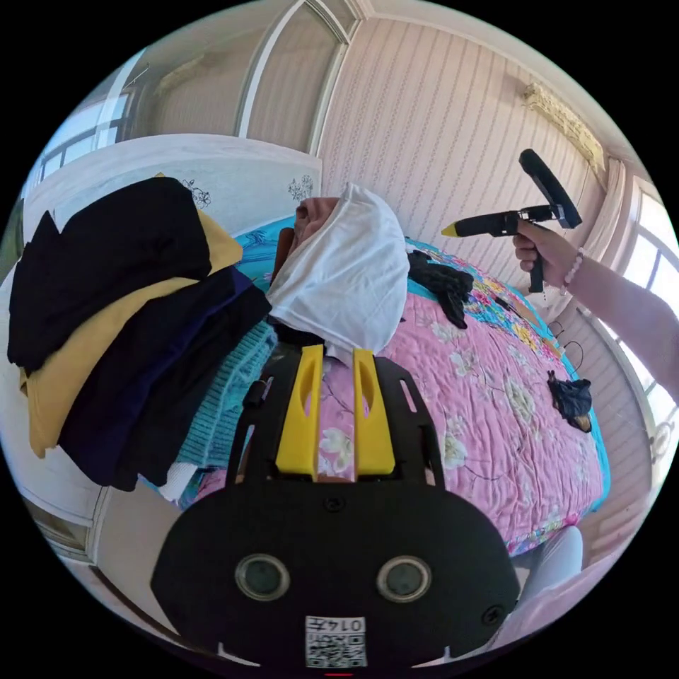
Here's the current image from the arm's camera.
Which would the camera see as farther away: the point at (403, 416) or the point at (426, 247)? the point at (426, 247)
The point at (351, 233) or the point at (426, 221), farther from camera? the point at (426, 221)
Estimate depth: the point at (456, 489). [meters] about 0.31 m
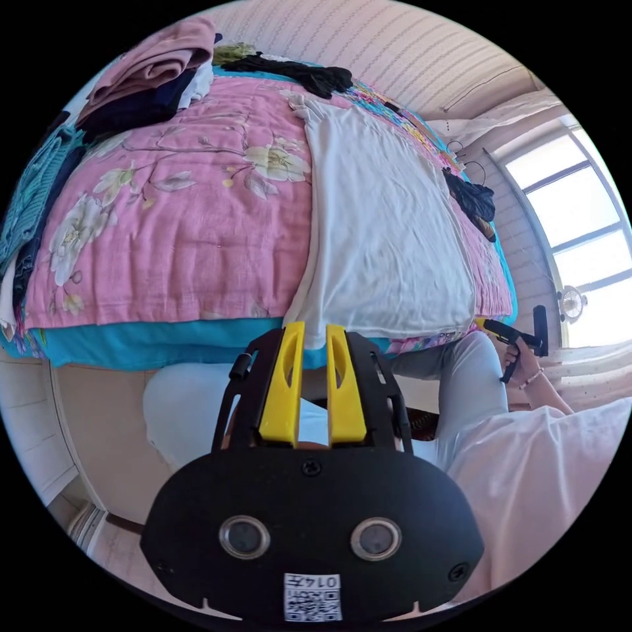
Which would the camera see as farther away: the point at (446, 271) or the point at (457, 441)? the point at (446, 271)
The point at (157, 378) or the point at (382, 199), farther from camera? the point at (382, 199)
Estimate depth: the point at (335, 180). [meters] about 0.27 m
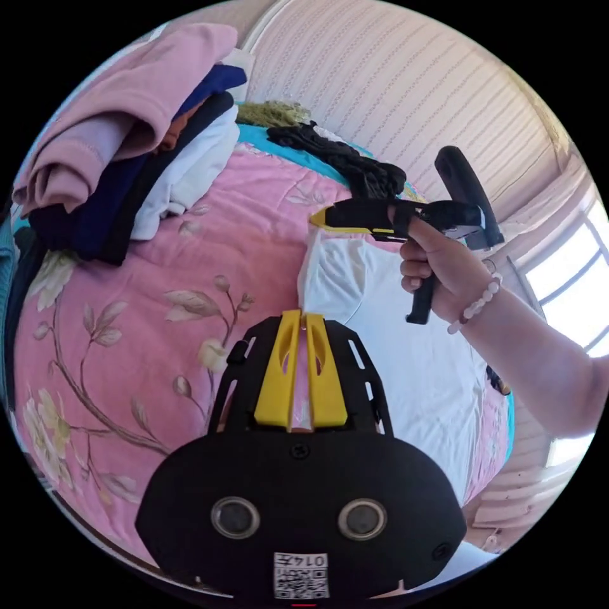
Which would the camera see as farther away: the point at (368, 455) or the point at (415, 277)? the point at (415, 277)
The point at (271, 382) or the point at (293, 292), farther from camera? the point at (293, 292)
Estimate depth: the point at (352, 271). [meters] about 0.30 m
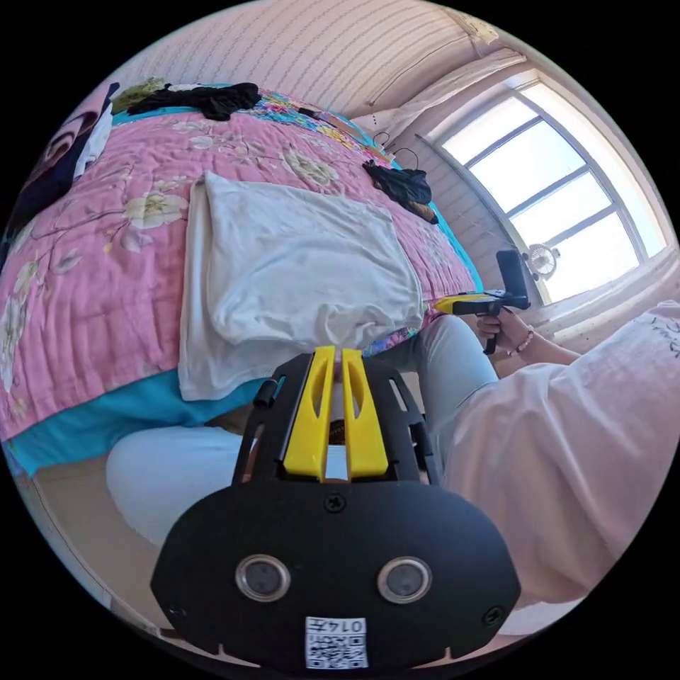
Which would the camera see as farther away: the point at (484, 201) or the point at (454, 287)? the point at (484, 201)
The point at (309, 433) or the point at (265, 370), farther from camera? the point at (265, 370)
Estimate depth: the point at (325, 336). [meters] about 0.29 m
